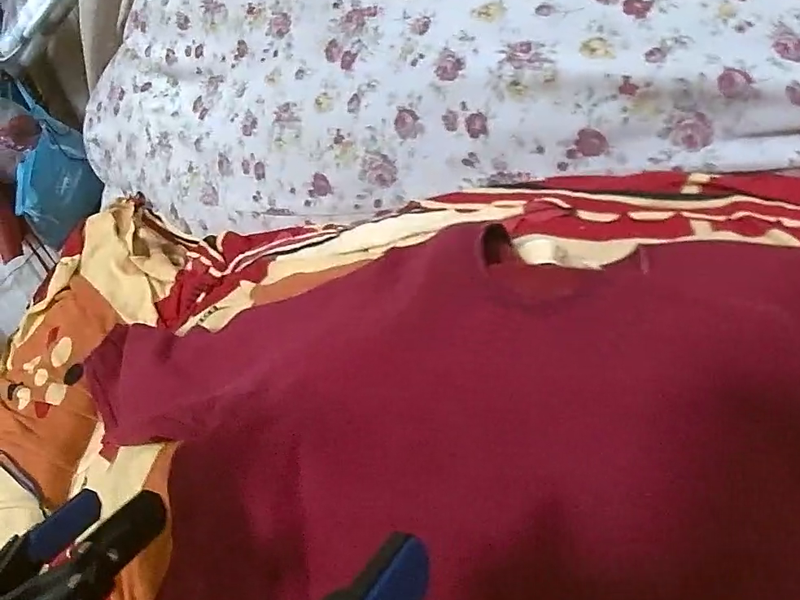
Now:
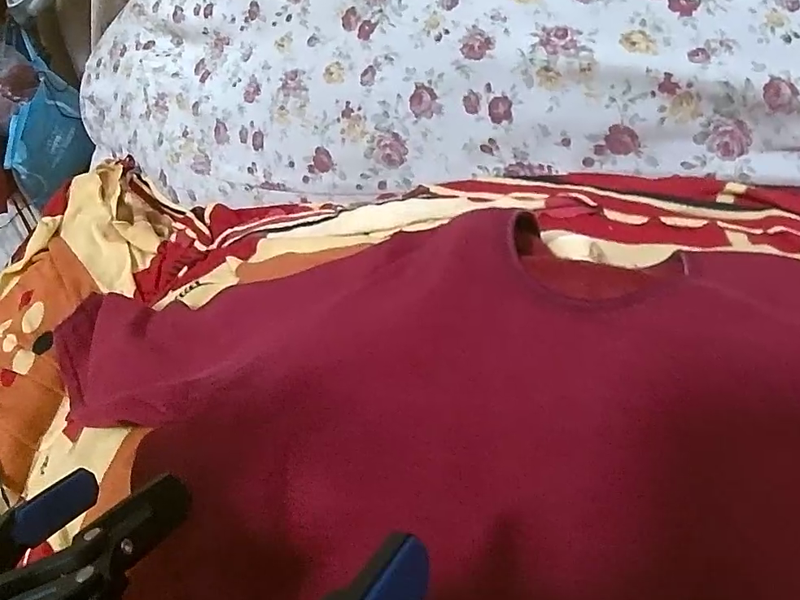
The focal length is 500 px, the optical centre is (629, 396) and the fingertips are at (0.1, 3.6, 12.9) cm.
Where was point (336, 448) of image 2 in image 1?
[337, 446]
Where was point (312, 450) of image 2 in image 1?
[318, 456]
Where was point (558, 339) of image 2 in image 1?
[517, 338]
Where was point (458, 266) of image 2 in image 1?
[433, 279]
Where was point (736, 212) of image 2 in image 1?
[701, 201]
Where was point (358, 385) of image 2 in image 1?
[354, 390]
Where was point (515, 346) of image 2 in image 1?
[481, 346]
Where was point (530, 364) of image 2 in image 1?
[493, 361]
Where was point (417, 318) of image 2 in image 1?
[401, 328]
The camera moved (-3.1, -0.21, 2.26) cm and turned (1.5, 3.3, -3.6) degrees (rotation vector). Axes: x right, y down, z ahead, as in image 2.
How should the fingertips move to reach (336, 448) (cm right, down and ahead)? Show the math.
Same point in image 1: (337, 446)
Lens distortion: too large to triangulate
Depth ≈ 15.4 cm
Right of the camera ≈ -10.3 cm
Down from the camera ≈ 1.8 cm
Offset = (right, down, depth) − fingertips = (-10.3, 1.8, 15.4) − (0.1, 3.6, 12.9) = (-10.4, -1.8, 2.5) cm
Between the fingers? no
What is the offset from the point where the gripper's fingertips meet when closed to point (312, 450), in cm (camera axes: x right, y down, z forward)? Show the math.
Same point in image 1: (318, 456)
Lens distortion: too large to triangulate
Depth ≈ 15.4 cm
Right of the camera ≈ -11.5 cm
Down from the camera ≈ 2.0 cm
Offset = (right, down, depth) − fingertips = (-11.5, 2.0, 15.4) − (0.1, 3.6, 12.9) = (-11.6, -1.6, 2.5) cm
Between the fingers? no
